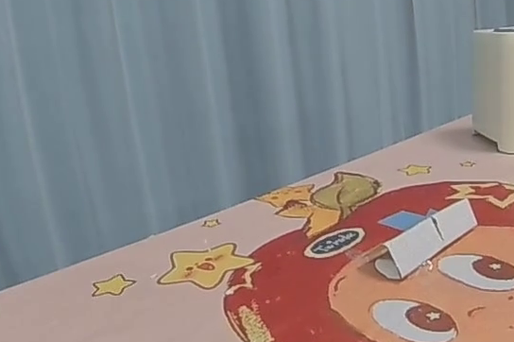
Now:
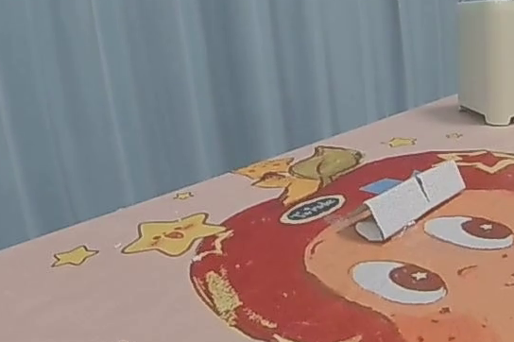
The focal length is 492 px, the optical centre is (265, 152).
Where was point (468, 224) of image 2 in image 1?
[478, 263]
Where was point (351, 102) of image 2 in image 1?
[367, 118]
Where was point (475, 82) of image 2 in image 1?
[489, 109]
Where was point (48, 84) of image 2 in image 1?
[73, 100]
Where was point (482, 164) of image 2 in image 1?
[493, 198]
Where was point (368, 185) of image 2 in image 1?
[386, 218]
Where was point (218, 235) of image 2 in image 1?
[247, 268]
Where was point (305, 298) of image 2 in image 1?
[331, 335]
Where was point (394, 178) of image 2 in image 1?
[410, 211]
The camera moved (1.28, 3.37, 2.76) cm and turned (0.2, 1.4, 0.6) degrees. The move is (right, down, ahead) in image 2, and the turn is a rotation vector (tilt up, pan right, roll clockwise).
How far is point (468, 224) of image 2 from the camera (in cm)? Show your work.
In image 1: (478, 263)
Lens distortion: too large to triangulate
Depth by eye ≈ 33.1 cm
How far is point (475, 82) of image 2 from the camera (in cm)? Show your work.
In image 1: (489, 109)
Lens distortion: too large to triangulate
Depth by eye ≈ 63.1 cm
